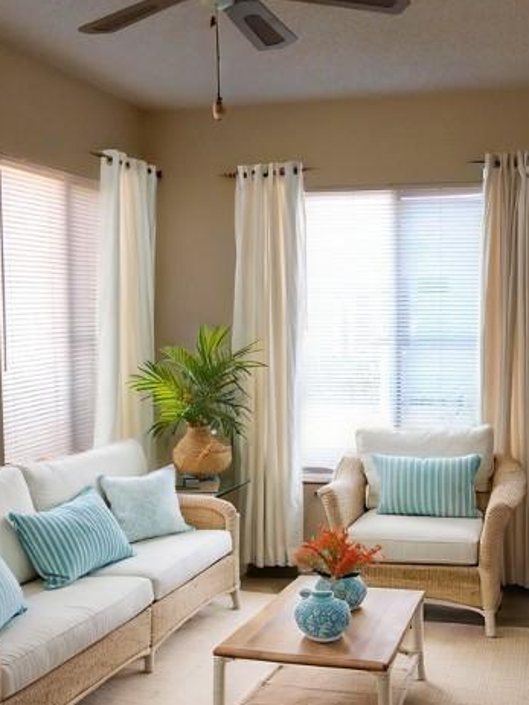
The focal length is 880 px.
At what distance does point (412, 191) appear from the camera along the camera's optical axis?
16.7 feet

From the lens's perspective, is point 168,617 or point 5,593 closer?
point 5,593

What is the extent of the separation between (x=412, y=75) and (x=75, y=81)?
5.89ft

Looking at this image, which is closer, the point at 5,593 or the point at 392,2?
the point at 392,2

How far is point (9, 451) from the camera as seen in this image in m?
4.34

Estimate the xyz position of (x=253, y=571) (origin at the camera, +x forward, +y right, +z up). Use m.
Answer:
(5.34, -0.06, -1.34)

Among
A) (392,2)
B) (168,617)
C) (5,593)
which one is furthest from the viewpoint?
(168,617)

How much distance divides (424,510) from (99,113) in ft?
9.35

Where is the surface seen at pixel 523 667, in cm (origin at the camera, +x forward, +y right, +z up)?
(373, 114, -139)

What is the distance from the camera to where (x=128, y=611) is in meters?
3.54

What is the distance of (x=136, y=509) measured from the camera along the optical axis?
13.8ft

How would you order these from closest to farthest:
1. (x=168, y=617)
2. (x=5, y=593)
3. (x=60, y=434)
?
1. (x=5, y=593)
2. (x=168, y=617)
3. (x=60, y=434)

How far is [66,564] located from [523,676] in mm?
1979

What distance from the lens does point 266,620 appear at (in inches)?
130

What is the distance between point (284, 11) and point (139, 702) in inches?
114

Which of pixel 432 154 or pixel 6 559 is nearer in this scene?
pixel 6 559

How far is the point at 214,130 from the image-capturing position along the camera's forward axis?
5.44 meters

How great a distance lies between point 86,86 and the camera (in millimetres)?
4903

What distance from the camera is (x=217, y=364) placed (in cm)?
495

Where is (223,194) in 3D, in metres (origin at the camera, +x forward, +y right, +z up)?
(5.45, -0.25, 0.97)

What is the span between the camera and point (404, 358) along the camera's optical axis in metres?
5.17

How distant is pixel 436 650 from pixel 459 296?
205cm

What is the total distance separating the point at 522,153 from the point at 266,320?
1745 millimetres
